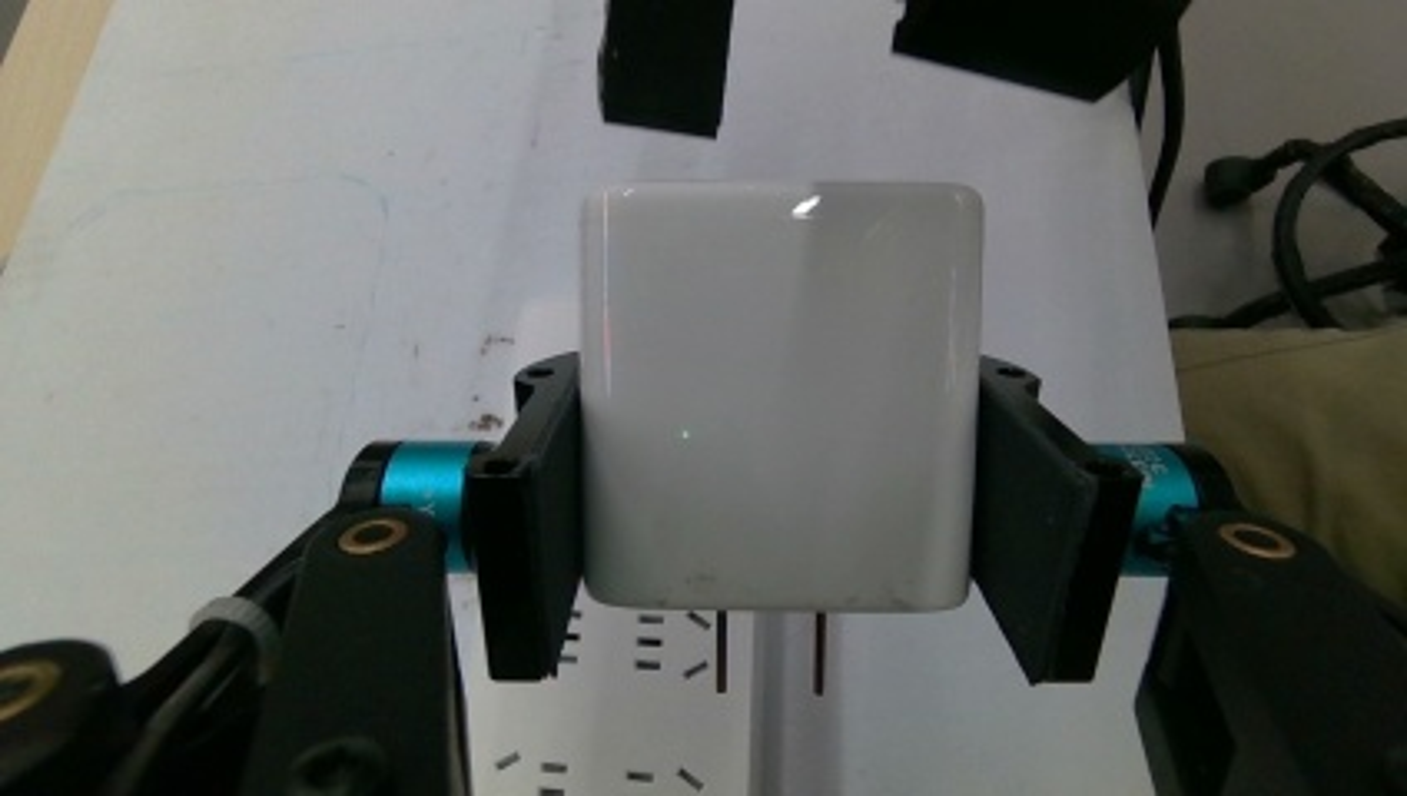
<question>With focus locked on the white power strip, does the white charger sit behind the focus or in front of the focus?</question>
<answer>in front of the focus</answer>
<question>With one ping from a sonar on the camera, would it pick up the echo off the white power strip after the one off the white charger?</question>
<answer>yes</answer>
